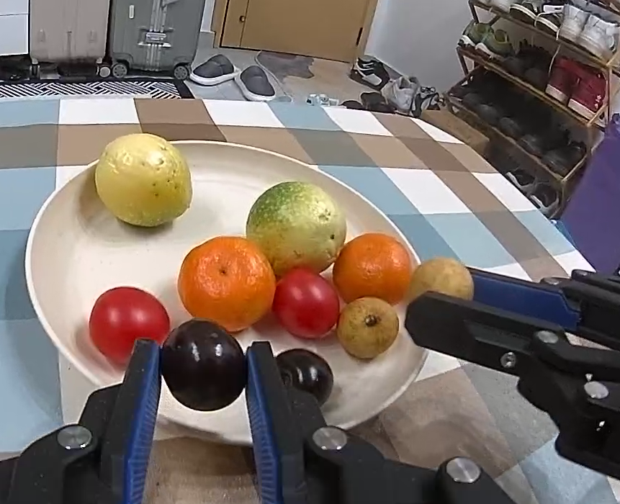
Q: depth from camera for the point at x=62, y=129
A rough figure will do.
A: It's roughly 11 inches from the lens.
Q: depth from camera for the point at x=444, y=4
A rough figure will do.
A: It's roughly 74 inches from the lens.
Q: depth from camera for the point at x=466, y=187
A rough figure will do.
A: It's roughly 16 inches from the lens.
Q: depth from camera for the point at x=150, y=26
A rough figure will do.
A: It's roughly 54 inches from the lens.
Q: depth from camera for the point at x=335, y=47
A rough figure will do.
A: It's roughly 92 inches from the lens.
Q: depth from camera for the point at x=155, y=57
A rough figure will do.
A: It's roughly 57 inches from the lens.
